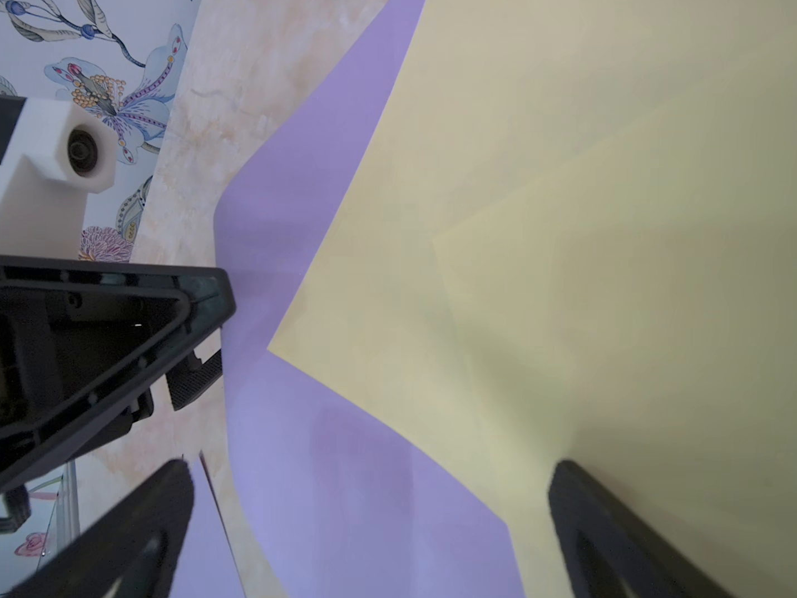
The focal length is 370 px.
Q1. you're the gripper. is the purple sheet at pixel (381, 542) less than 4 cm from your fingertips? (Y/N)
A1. N

